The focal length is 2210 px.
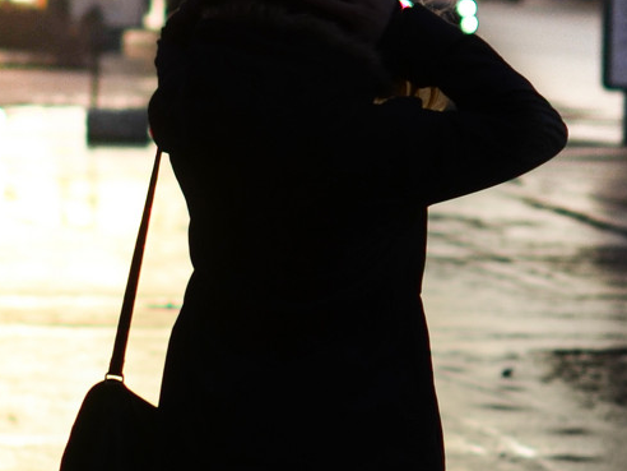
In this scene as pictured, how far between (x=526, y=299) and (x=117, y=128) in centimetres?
971

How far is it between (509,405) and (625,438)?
63 centimetres

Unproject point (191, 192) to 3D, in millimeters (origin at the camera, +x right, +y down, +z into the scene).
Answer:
(-181, -65, 3296)

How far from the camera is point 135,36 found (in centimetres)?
4677

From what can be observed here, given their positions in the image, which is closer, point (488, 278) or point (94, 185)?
point (488, 278)

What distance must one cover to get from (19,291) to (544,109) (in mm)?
8363

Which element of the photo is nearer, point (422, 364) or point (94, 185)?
point (422, 364)

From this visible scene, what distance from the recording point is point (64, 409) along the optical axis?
27.5ft

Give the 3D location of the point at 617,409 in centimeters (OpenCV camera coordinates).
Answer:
(119, 68, 876)

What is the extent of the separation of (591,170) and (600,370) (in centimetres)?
1019

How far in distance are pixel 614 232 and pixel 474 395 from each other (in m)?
6.22

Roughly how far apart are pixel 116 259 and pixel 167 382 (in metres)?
9.45

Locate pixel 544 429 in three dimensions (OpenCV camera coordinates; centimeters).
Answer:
(86, 72, 828)

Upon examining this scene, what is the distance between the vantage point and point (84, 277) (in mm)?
11914

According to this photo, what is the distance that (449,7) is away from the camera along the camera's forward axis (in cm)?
357

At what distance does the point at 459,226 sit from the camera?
15256mm

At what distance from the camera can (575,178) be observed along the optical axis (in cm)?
1889

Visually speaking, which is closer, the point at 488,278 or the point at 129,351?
the point at 129,351

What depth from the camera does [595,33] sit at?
45117 mm

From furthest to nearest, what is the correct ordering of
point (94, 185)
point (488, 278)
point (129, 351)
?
point (94, 185)
point (488, 278)
point (129, 351)

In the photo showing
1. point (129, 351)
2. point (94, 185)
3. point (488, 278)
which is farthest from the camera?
point (94, 185)

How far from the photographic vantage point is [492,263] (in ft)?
43.3

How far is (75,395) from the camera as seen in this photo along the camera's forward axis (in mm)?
8649
